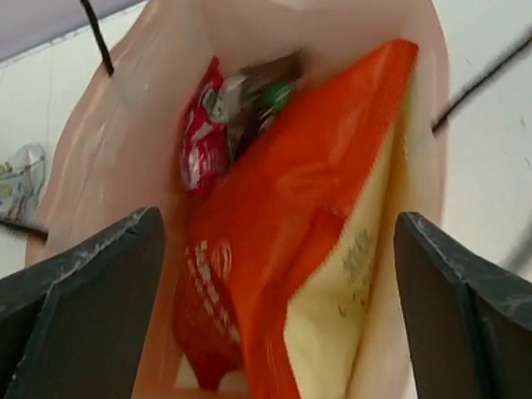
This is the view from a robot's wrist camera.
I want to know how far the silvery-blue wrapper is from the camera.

approx. 18.0 inches

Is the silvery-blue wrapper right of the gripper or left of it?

left

